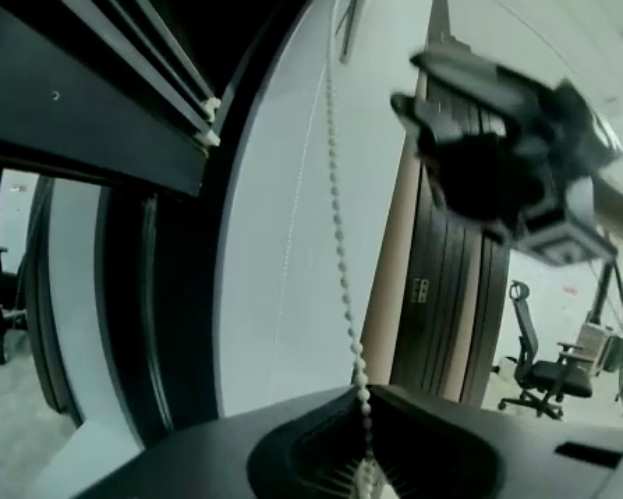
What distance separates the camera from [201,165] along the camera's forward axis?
11.80 inches

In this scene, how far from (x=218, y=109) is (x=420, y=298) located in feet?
1.642

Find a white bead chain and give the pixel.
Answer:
[342,244]

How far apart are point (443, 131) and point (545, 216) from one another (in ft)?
0.318

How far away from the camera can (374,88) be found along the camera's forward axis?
32.3 cm

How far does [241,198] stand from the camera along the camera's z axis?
0.338 meters

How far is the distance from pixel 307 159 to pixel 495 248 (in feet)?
1.962

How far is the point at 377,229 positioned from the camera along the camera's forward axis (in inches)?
13.39

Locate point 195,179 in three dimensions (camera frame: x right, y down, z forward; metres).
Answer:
(-0.167, -0.102, 0.296)

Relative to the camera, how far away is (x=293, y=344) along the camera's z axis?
1.173 feet

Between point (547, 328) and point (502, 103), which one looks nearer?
point (502, 103)

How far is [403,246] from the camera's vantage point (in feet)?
1.320

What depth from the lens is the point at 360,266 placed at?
345mm

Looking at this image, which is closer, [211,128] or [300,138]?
[211,128]

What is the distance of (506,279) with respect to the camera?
0.491 m

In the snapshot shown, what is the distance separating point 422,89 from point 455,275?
1.601ft

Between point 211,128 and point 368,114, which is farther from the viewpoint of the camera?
point 368,114

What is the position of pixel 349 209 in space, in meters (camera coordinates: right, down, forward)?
(0.059, -0.065, 0.337)
